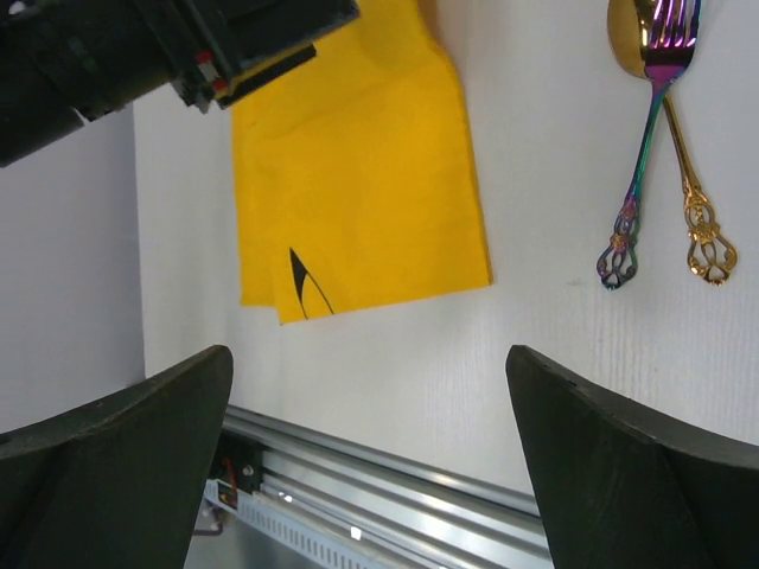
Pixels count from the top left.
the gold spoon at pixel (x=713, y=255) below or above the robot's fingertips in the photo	above
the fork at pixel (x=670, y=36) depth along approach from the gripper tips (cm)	23.0
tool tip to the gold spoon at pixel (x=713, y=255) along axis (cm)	12.1
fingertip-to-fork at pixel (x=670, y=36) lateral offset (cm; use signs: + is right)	19.0
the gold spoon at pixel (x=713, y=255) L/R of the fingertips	right
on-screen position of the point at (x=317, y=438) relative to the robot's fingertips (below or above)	below
